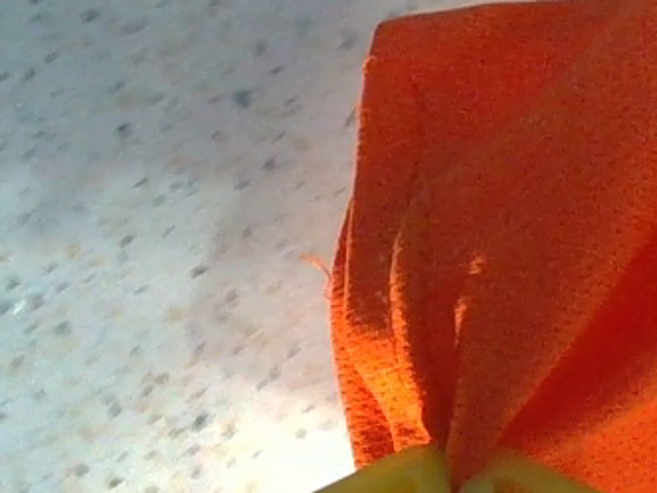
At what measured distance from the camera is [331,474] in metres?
0.18

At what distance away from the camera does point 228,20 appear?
17.3 centimetres

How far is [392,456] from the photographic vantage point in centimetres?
8.8

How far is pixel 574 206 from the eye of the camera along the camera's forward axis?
0.10 m

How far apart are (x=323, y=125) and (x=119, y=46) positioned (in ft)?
0.16

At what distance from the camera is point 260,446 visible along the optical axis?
184 mm

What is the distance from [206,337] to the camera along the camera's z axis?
0.600ft

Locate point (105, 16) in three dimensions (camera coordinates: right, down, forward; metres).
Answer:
(-0.049, -0.051, 0.178)

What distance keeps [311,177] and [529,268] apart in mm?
87

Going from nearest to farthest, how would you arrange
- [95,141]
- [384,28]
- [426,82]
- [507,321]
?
[507,321]
[426,82]
[384,28]
[95,141]

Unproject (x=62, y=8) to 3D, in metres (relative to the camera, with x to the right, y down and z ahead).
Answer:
(-0.059, -0.053, 0.180)

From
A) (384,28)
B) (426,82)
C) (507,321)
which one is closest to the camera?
(507,321)

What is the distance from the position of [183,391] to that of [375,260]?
0.296 feet

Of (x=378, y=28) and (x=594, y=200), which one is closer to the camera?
(x=594, y=200)

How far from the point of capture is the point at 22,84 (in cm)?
18.4

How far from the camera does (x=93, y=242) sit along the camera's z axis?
0.18m

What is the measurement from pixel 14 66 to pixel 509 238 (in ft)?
0.44

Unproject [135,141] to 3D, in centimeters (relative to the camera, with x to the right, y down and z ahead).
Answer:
(-4.3, -2.4, 18.0)

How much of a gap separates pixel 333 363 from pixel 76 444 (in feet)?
0.21

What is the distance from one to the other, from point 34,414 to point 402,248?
0.409 ft

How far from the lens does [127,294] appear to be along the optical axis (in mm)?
185

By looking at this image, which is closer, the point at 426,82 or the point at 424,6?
the point at 426,82

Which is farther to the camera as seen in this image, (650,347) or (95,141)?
(95,141)
